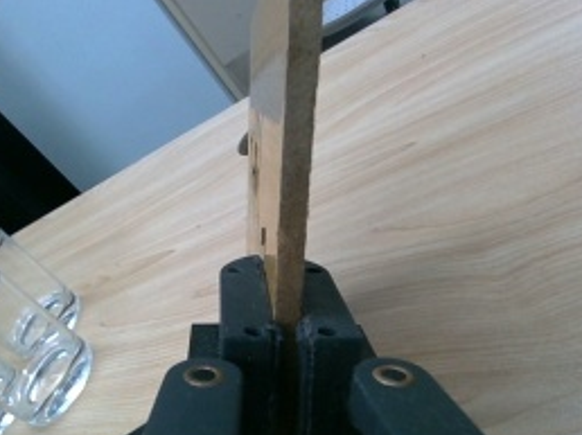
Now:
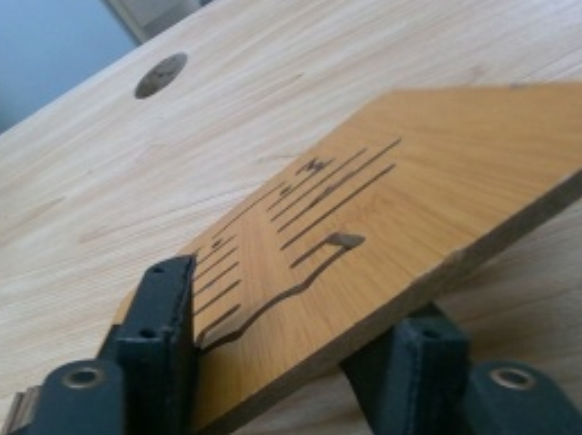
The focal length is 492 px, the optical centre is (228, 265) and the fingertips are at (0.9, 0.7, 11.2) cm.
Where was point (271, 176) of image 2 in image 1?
[389, 248]
